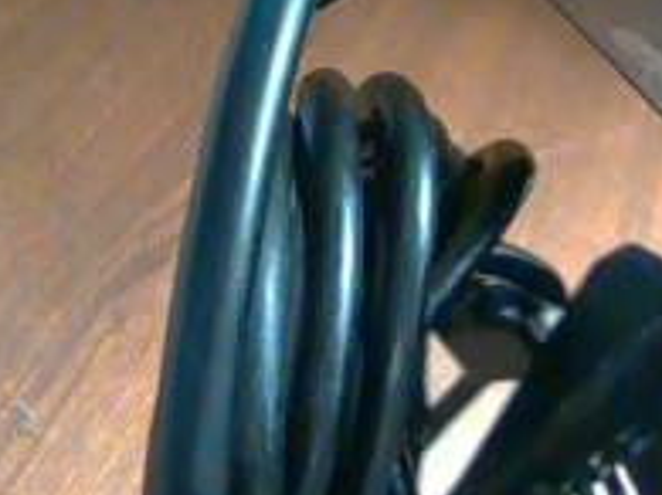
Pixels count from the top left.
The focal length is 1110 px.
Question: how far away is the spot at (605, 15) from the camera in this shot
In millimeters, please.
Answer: 131 millimeters.

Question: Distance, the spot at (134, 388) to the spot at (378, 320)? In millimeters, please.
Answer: 354 millimeters.

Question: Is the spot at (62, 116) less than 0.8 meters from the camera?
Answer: Yes.

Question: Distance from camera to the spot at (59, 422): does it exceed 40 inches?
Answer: No.

